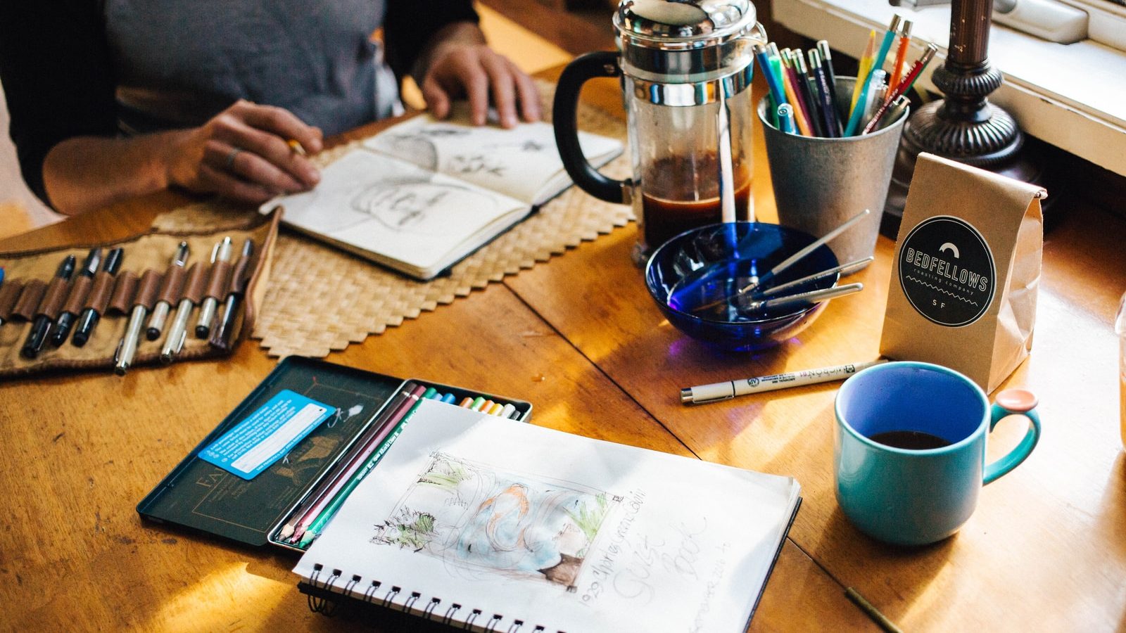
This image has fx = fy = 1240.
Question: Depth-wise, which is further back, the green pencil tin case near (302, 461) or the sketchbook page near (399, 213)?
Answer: sketchbook page

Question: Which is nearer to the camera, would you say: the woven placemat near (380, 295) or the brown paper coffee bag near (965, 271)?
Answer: brown paper coffee bag

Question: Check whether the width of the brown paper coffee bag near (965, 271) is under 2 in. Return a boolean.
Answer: False

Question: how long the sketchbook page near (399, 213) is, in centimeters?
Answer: 21.5

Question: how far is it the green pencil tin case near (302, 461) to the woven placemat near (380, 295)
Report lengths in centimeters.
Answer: 19.2

